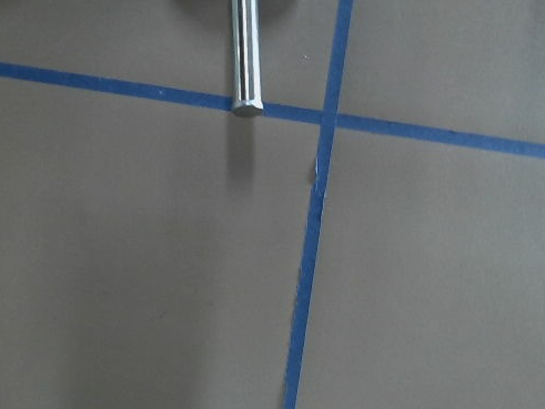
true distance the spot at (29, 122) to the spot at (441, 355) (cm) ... 32.4
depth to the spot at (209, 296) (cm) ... 34.6
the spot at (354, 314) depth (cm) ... 34.9
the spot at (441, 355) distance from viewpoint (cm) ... 34.8
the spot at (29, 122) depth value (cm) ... 35.2
